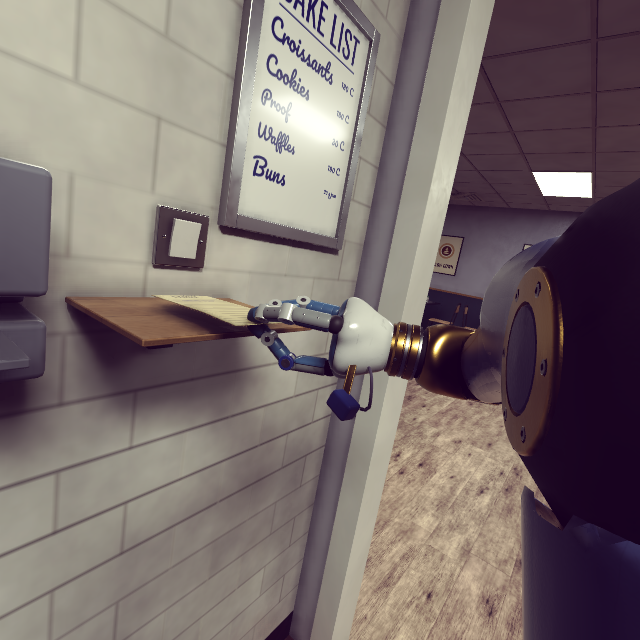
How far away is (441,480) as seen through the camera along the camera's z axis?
7.483ft

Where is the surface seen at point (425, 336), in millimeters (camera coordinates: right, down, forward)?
(109, 17, 371)

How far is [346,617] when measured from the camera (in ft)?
3.76

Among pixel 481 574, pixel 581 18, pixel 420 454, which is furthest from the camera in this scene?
pixel 420 454

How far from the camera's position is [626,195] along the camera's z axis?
63 mm

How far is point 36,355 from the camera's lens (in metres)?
0.35

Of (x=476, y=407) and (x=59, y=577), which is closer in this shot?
(x=59, y=577)

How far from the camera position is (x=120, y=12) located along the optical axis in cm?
43.1

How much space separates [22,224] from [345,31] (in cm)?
70.5

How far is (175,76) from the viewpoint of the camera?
0.50 metres

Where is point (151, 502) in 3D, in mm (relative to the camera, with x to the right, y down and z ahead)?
(-299, 324, 641)

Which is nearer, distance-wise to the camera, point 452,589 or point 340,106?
point 340,106

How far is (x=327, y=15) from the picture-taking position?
669 millimetres

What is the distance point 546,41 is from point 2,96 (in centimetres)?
259.8

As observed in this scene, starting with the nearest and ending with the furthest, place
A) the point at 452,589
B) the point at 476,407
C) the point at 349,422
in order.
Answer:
the point at 349,422, the point at 452,589, the point at 476,407

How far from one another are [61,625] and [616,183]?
552.3 centimetres

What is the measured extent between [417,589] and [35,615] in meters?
1.41

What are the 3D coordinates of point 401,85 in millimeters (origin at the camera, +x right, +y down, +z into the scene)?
(203, -583, 897)

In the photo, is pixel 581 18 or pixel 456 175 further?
pixel 456 175

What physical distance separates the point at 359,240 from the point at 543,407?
0.93 meters

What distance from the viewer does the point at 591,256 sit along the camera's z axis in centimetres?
6.1

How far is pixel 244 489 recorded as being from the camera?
0.84m

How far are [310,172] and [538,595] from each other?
2.488 feet
